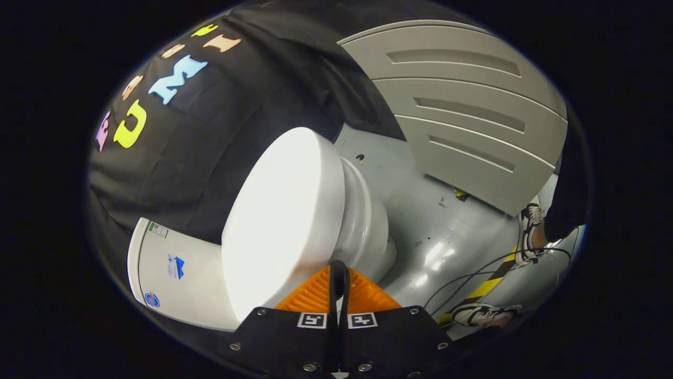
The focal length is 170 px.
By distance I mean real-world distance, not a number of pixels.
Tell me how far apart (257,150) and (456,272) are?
3.429ft

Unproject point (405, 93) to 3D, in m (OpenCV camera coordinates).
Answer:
(0.116, -0.213, 0.242)

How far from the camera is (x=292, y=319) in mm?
62

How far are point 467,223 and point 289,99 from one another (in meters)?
1.05

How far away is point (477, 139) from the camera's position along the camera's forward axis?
212mm

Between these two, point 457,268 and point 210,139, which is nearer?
point 457,268

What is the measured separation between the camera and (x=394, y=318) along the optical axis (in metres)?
0.06

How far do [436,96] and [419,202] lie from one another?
37.2 centimetres

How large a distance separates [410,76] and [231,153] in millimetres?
894

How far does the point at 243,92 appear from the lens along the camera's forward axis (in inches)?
25.06

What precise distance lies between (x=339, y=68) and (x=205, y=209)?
1.17m

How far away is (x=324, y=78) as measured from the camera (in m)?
0.79

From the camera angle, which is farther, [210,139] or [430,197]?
[210,139]

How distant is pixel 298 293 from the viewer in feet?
0.31

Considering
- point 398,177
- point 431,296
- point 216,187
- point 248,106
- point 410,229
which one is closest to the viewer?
point 431,296

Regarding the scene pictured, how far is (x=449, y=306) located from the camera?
11.43 inches

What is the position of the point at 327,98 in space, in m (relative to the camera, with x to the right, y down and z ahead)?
(-0.083, -0.688, 0.891)

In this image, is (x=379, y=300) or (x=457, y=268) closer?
(x=379, y=300)

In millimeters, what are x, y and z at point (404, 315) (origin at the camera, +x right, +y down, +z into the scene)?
(32, 69, 63)

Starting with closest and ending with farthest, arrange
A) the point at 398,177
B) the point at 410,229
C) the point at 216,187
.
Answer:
the point at 410,229
the point at 398,177
the point at 216,187

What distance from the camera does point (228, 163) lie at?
2.515ft

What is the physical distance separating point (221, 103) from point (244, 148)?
1.094 ft

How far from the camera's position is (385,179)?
0.61m
